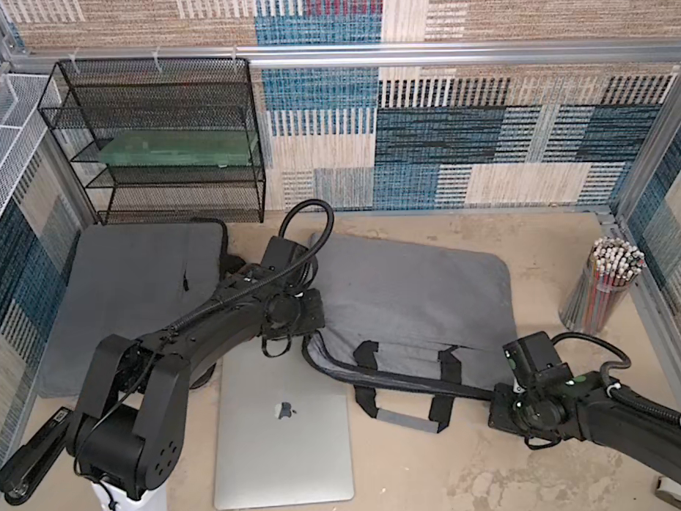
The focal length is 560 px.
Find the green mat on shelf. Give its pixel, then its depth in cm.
(124, 146), 100.7 cm
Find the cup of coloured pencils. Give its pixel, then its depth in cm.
(613, 266), 90.2 cm
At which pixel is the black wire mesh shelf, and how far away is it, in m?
(149, 142), 0.997 m
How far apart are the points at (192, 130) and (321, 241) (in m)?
0.50
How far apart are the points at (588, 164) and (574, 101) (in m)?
0.17
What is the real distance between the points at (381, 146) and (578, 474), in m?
0.70
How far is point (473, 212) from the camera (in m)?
1.27
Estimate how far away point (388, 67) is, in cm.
100.8
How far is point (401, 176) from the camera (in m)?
1.21
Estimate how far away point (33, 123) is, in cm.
85.4
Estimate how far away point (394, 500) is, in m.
0.85
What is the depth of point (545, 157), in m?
1.18
